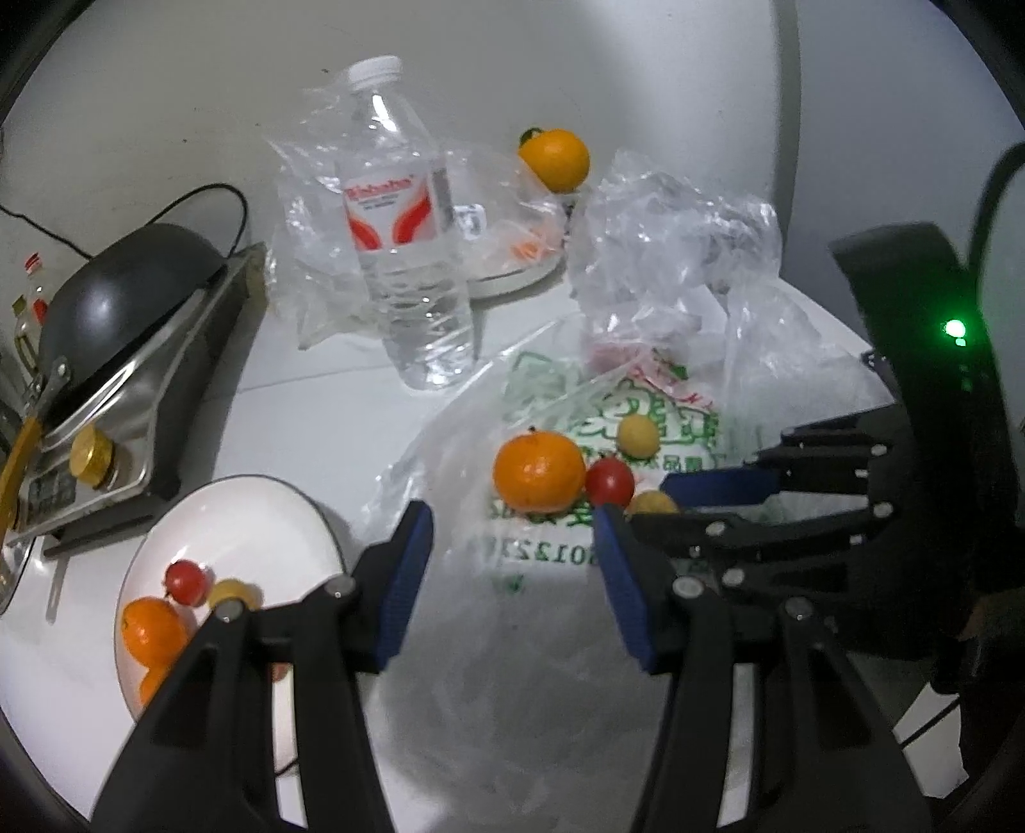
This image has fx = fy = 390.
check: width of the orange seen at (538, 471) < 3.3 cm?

no

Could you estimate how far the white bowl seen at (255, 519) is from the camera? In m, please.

0.186

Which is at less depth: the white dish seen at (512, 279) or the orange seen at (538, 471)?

orange

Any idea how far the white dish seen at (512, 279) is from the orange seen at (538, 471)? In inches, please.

8.7

